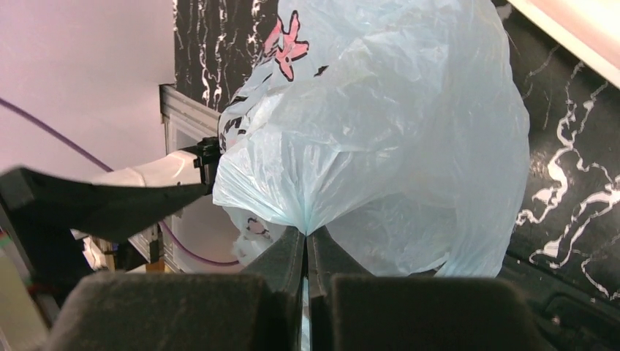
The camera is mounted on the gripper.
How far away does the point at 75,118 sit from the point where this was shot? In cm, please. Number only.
64.3
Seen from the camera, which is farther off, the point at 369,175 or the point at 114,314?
point at 369,175
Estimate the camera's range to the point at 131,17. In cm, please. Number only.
64.6
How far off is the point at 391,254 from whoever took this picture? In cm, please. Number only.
17.7
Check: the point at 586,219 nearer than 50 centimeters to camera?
Yes
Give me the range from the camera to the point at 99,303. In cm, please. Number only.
3.2
